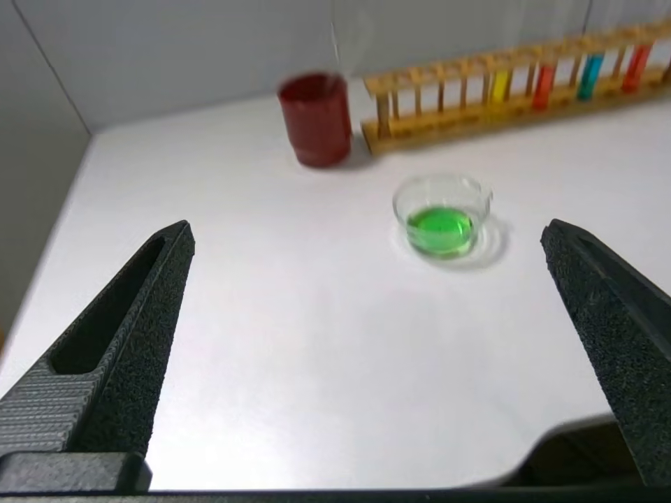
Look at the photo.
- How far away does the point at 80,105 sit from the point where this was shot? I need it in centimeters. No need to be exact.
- Roughly 68 cm
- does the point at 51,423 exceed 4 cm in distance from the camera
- Yes
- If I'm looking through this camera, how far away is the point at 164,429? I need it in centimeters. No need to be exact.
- Roughly 34 cm
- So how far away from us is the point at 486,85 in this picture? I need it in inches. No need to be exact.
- Roughly 22 in
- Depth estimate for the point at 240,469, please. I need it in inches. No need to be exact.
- Roughly 12 in
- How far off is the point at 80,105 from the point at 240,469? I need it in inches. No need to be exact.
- Roughly 24 in
